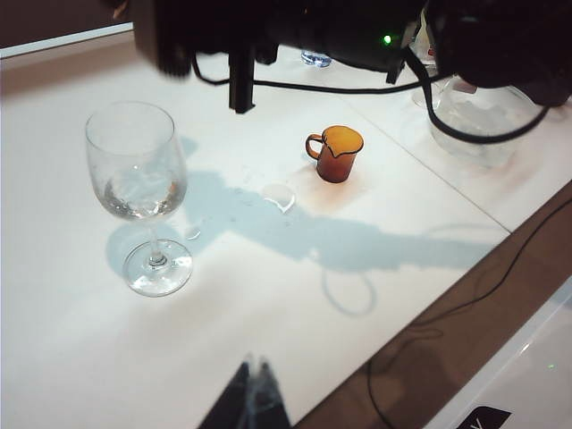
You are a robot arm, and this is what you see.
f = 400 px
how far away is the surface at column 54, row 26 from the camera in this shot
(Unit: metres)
0.646 meters
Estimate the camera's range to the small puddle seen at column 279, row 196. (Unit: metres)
0.556 meters
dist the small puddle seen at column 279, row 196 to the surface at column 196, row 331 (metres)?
0.215 meters
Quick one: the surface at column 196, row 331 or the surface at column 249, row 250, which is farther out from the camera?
the surface at column 249, row 250
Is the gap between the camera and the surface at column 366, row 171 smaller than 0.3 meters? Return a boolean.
false
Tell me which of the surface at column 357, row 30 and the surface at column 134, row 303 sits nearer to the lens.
the surface at column 357, row 30
